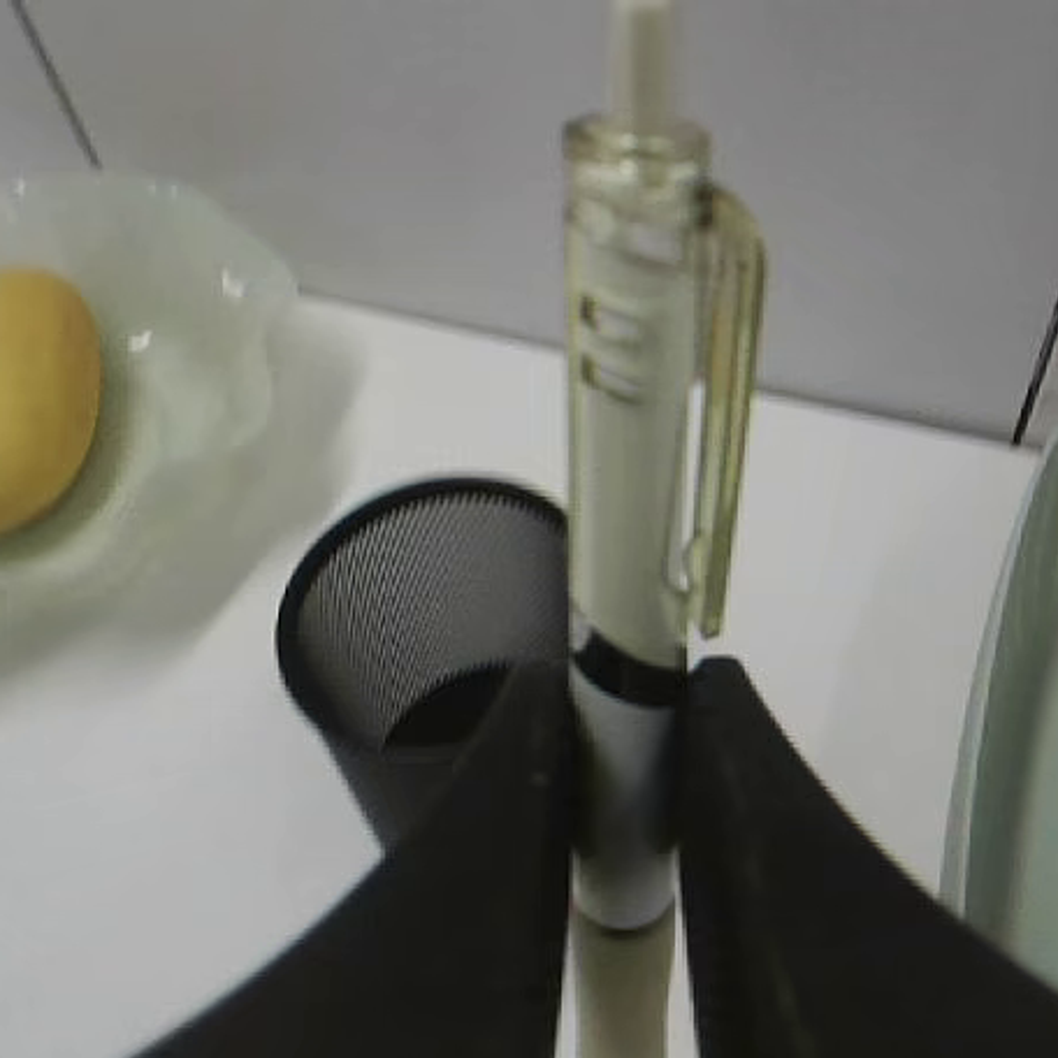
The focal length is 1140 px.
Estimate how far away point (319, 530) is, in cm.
41.2
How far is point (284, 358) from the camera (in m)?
0.465
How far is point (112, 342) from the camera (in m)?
0.496
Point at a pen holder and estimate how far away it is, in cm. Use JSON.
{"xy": [418, 627], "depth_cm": 34.7}
